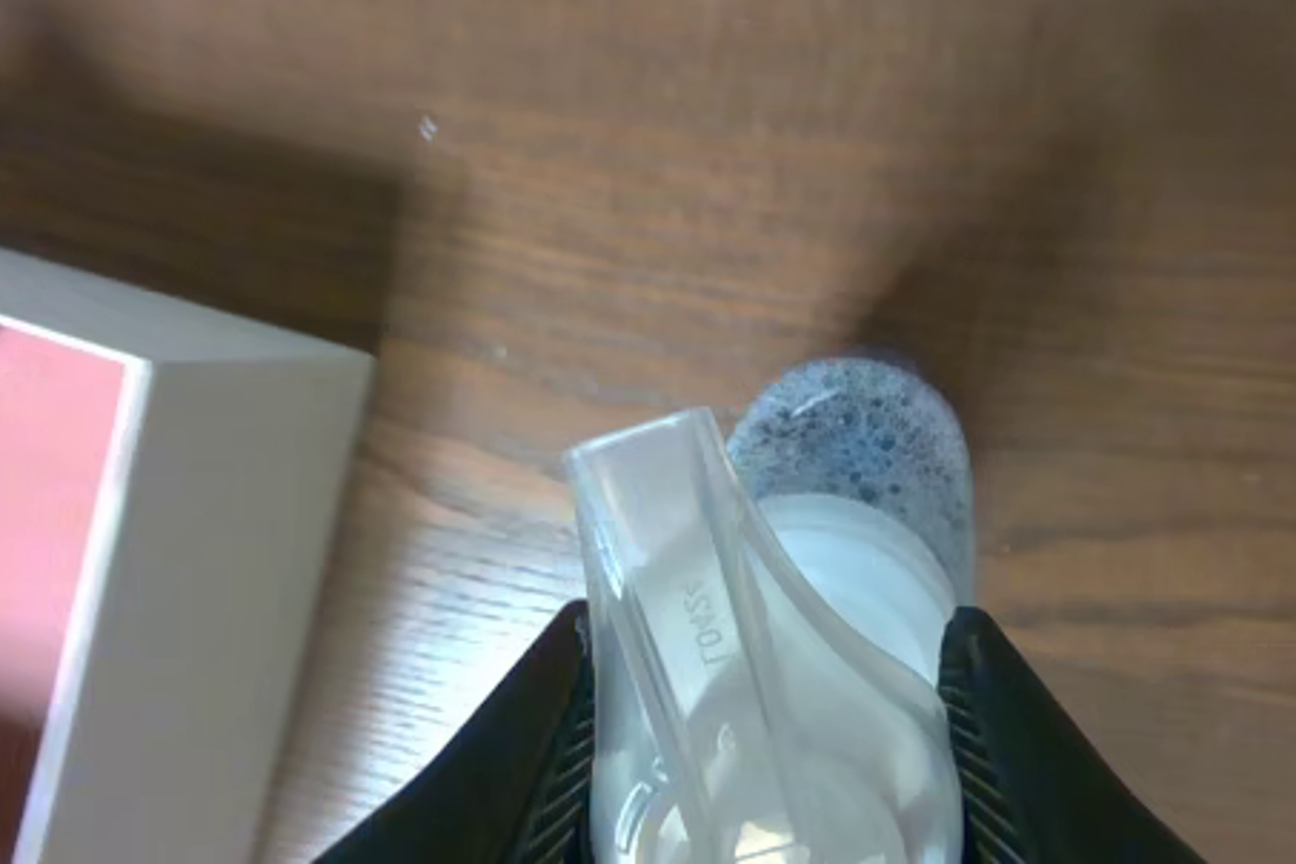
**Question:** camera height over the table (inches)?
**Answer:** 10.6 inches.

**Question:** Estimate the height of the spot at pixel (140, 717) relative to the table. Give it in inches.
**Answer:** 2.8 inches.

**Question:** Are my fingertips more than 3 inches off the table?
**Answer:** Yep.

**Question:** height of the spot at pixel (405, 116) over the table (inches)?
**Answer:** 0.0 inches.

